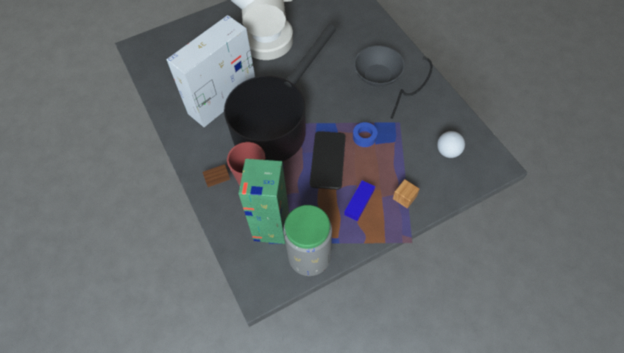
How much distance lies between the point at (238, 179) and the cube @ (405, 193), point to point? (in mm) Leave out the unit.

335

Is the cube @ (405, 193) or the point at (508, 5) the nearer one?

cube @ (405, 193)

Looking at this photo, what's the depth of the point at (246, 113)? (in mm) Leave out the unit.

1158

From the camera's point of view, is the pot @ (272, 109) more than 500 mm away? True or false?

true

